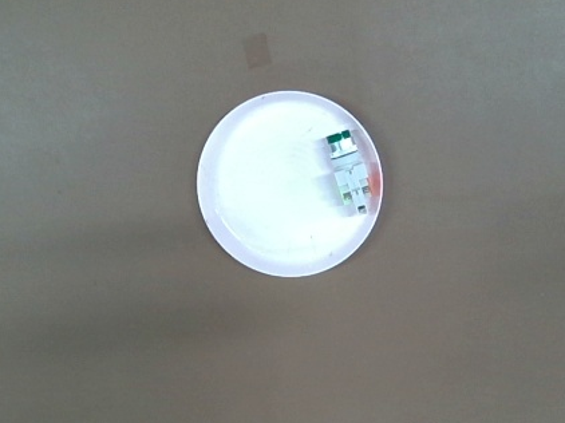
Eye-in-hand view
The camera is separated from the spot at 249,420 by 0.578 meters.
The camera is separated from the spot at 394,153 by 0.521 meters.
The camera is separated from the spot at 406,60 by 0.507 meters.
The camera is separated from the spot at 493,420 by 0.557 meters.
